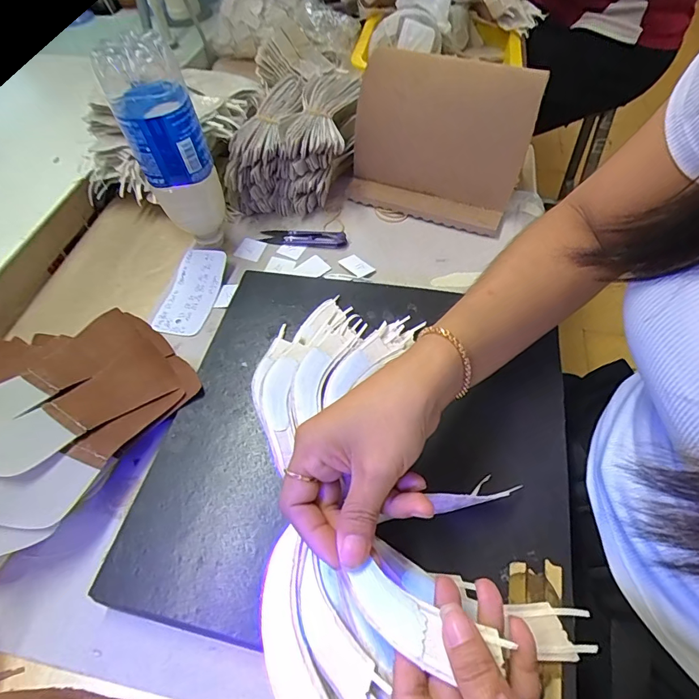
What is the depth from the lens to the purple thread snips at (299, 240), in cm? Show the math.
Opposite edges: (261, 238), (347, 241)
Real size across the view ~ 9.8 cm
Size in the image = sqrt((347 - 261)**2 + (241 - 238)**2) = 86 px
Focal length ~ 440 px
Depth = focal length * real size / size in the image = 440 * 9.8 / 86 = 50.1 cm
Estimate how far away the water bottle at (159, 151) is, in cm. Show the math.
Opposite edges: (121, 37), (216, 244)
Real size across the view ~ 21.8 cm
Size in the image = sqrt((216 - 121)**2 + (244 - 37)**2) = 228 px
Depth = focal length * real size / size in the image = 440 * 21.8 / 228 = 42.1 cm
